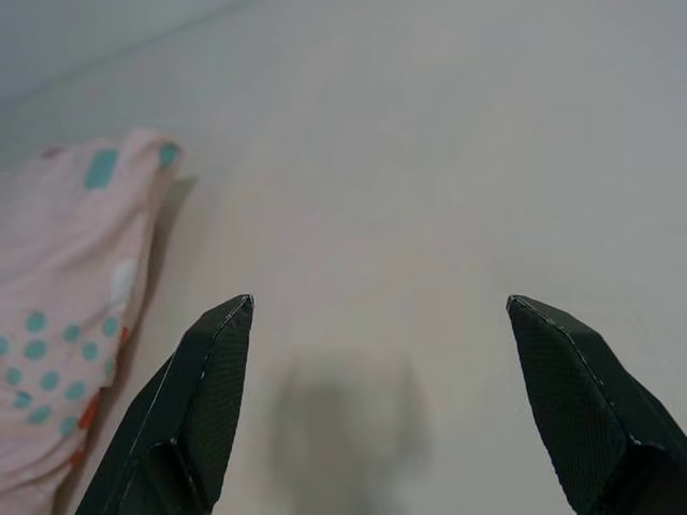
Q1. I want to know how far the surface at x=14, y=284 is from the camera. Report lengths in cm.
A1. around 33.6 cm

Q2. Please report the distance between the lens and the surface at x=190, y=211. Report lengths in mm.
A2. around 434 mm

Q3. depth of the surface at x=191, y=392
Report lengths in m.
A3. around 0.073 m

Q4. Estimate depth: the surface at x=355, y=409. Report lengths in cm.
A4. around 29.2 cm

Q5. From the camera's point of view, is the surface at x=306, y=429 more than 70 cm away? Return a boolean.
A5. false

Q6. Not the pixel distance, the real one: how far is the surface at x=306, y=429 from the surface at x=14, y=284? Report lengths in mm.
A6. around 252 mm

